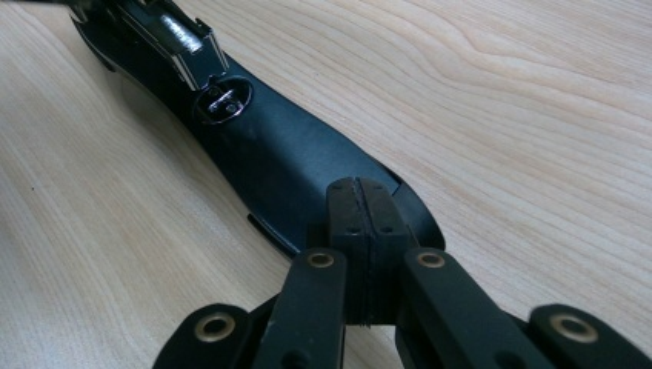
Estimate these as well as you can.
Calculate the distance from the spot at pixel (299,56) to the spot at pixel (320,26).
[1] 55 millimeters
[2] 81 millimeters
[3] 25 millimeters
[4] 37 millimeters
3
How much distance lies between the spot at pixel (249,34) and the spot at pixel (223,180), point to point?
[1] 18 millimeters
[2] 95 millimeters
[3] 54 millimeters
[4] 31 millimeters
2
How far from the camera would you say the spot at pixel (249,34) is?
[1] 191 millimeters
[2] 107 millimeters
1
What's the spatial distance between the spot at pixel (269,113) and the spot at pixel (54,216)?
[1] 482 millimeters
[2] 107 millimeters
[3] 227 millimeters
[4] 50 millimeters
2
Estimate the distance from the camera to the spot at pixel (37,28).
[1] 60 millimeters
[2] 216 millimeters
[3] 114 millimeters
[4] 31 millimeters
2
depth of the spot at pixel (320,26)
[1] 93 millimeters
[2] 132 millimeters
[3] 66 millimeters
[4] 187 millimeters
4
What is the distance between the camera and the spot at pixel (54,216)?
[1] 262 millimeters
[2] 147 millimeters
[3] 82 millimeters
2
The spot at pixel (299,56) — depth?
[1] 178 millimeters
[2] 104 millimeters
1
